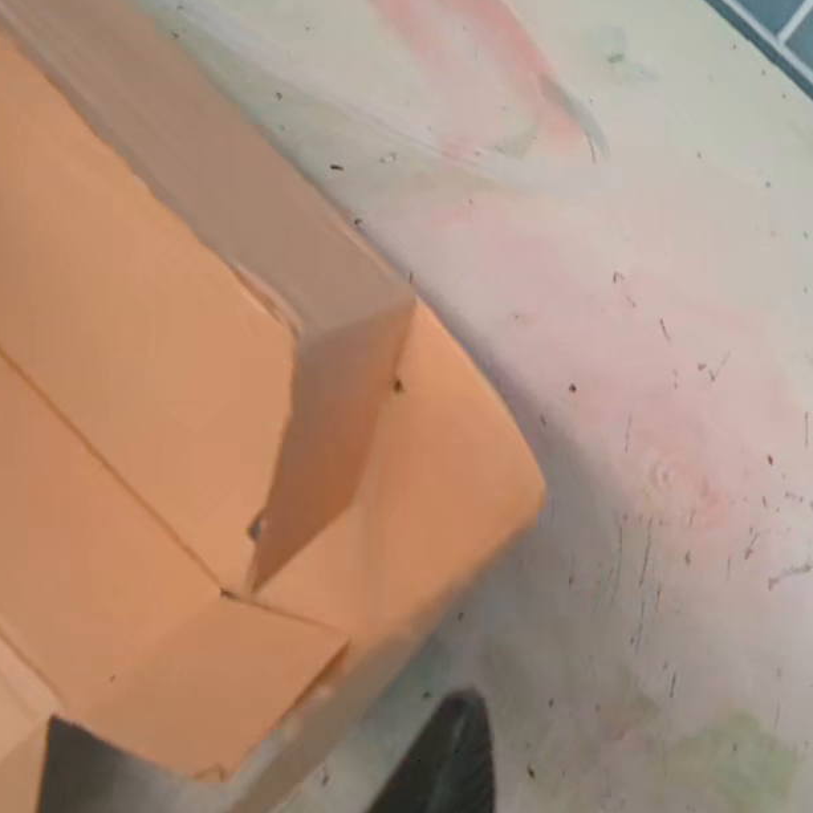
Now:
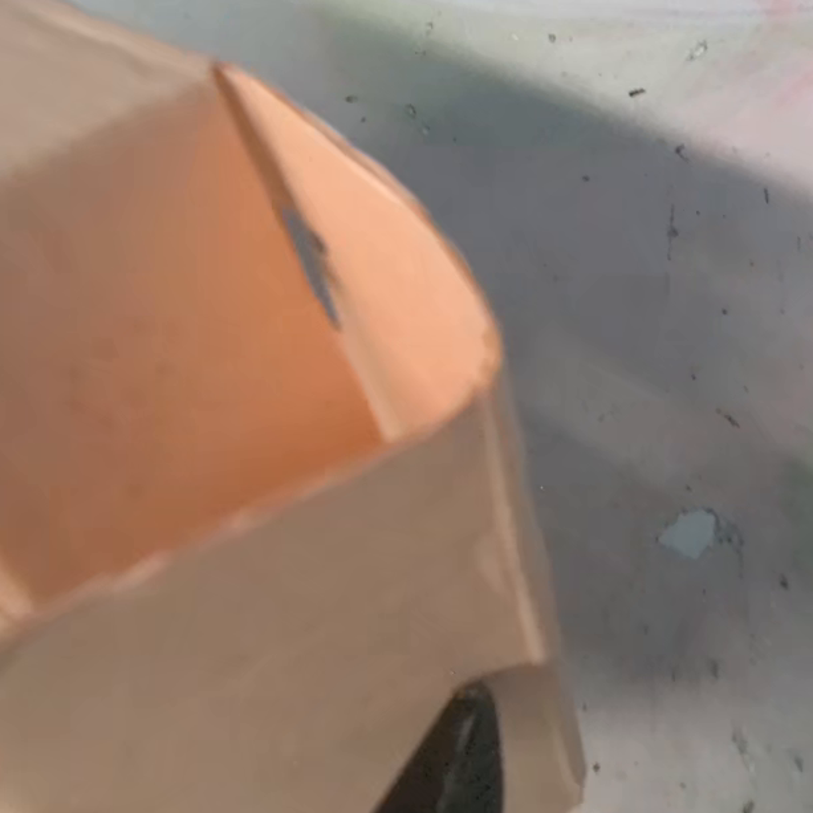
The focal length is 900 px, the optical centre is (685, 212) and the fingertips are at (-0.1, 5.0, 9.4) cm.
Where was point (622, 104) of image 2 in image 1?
[322, 171]
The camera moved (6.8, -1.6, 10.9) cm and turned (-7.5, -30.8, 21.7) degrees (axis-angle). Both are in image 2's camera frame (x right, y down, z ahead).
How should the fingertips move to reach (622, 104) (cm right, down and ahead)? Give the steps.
In image 1: (322, 171)
Lens distortion: small
With the camera's turn undone = (322, 171) rotated by (7.5, 30.8, -21.7) degrees = (801, 99)
Disparity in x = 801 − 622 = 179 px
Pixels from centre = 801 − 685 = 116 px
Depth = (focal length × move right − pixels from centre × move ahead) ÷ disparity = (900 × 6.8 − 116 × 10.9) ÷ 179 = (6120 − 1264.4) ÷ 179 = 4855.6 ÷ 179 = 27.1 cm
Right of the camera ≈ -1.9 cm
Down from the camera ≈ -3.1 cm
From the fingertips = (right, down, depth) − fingertips = (-1.9, -3.1, 27.1) − (-0.1, 5.0, 9.4) = (-1.8, -8.1, 17.7) cm
Between the fingers? no
